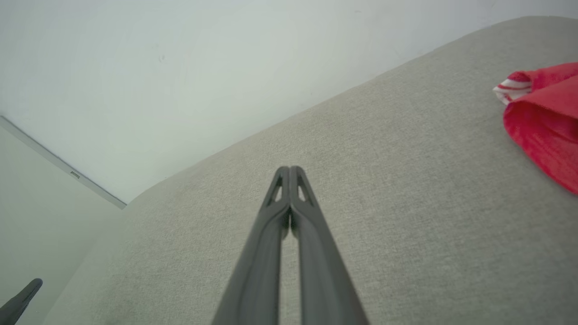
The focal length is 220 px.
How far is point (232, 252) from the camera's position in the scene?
26.8 centimetres

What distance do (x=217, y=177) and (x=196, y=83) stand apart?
1.143ft

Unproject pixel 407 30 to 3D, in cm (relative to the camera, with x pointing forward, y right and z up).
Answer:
(50.7, 28.0, 30.6)

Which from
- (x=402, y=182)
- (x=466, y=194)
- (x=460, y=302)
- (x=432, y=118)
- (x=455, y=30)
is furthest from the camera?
(x=455, y=30)

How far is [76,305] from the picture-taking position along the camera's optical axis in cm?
38.0

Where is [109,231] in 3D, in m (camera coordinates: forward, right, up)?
(0.571, -0.475, -0.191)

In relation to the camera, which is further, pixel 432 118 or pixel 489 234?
pixel 432 118

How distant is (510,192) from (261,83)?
570 mm

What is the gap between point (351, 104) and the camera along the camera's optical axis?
0.38 m

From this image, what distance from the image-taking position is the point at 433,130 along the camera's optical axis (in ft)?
0.80

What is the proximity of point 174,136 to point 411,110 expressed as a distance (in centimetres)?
73.2

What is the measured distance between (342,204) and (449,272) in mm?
104

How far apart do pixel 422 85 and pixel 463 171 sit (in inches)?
6.71

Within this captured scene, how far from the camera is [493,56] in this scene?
0.933 ft

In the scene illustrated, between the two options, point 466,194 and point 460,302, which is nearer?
point 460,302

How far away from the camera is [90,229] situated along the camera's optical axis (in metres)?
0.98

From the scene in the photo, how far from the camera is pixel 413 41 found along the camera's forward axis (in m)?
0.52

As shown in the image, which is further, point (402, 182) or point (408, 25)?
point (408, 25)

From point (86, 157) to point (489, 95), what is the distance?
122.0 cm

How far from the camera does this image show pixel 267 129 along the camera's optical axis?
20.09 inches

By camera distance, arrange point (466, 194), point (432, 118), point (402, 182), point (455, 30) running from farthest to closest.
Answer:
point (455, 30)
point (432, 118)
point (402, 182)
point (466, 194)

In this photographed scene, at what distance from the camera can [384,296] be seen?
16.4cm

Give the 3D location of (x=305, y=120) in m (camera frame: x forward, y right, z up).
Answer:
(0.427, 0.035, 0.077)
